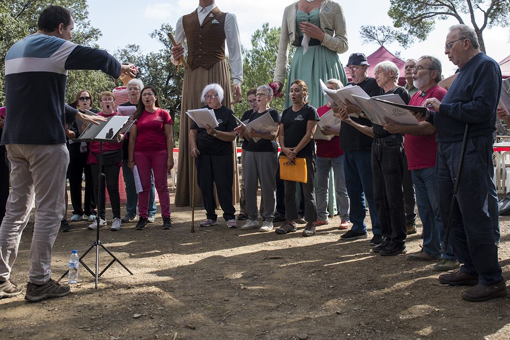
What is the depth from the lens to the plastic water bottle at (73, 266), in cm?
449.2
